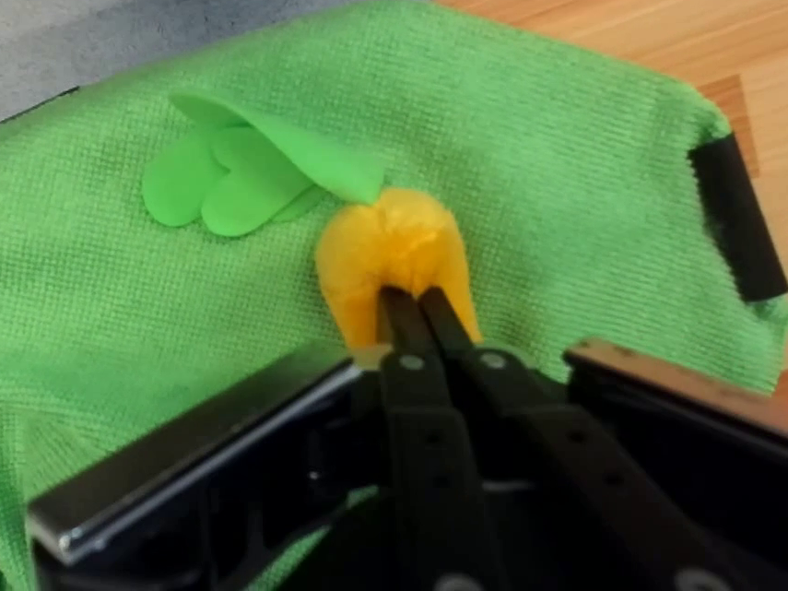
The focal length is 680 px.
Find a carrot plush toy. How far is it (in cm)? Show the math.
Position in the image: (394, 245)
Opposite edges: (319, 284), (466, 258)
Span in pixels = √((466 - 319)² + (284 - 258)²) = 149 px
Real span ≈ 3.9 cm
Depth = focal length · real span / span in pixels = 680 · 3.9 / 149 = 17.8 cm
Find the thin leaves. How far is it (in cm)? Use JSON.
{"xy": [252, 190], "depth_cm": 19.2}
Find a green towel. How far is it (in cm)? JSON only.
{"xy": [113, 296], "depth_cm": 19.8}
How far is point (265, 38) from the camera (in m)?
0.197
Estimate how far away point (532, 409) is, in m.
0.106
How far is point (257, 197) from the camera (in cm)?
19.2
